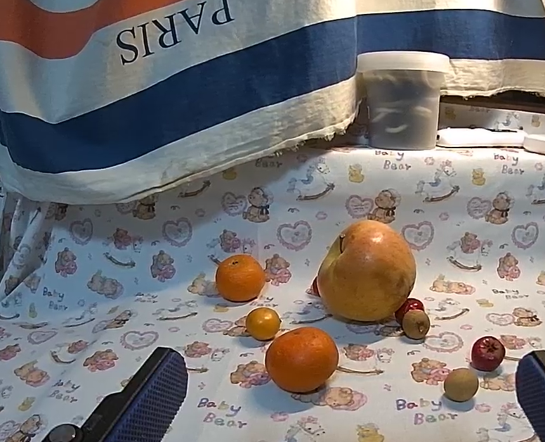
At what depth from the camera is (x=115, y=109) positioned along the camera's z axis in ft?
1.189

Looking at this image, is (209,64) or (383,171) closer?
(209,64)

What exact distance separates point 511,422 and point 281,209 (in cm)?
29.7

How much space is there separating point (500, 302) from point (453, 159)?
15.9 centimetres

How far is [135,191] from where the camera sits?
0.365 m

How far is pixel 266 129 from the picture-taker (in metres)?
0.359

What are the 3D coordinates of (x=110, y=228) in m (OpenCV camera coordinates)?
(-0.195, 0.008, 0.439)

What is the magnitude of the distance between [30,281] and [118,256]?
0.143 meters

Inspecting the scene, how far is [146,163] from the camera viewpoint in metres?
0.370

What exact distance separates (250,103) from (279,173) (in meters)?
0.081

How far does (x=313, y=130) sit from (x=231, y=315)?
7.67 inches

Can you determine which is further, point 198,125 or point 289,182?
point 289,182

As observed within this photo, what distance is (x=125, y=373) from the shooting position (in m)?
0.279

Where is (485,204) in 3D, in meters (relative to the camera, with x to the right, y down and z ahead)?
(0.229, -0.020, 0.378)

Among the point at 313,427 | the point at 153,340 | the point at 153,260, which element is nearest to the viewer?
the point at 313,427

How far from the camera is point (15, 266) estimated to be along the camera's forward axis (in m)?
0.430

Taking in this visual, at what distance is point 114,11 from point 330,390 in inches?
15.19

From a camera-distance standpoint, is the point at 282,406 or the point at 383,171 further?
the point at 383,171

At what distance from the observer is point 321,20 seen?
0.337 metres

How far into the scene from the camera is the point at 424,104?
38.1 centimetres

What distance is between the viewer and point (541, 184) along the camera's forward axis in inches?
14.20

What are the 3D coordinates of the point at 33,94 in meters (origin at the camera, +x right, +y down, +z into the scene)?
(-0.273, -0.140, 0.359)

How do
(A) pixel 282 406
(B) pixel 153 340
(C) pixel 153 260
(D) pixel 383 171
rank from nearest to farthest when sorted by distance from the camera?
(A) pixel 282 406 < (B) pixel 153 340 < (D) pixel 383 171 < (C) pixel 153 260
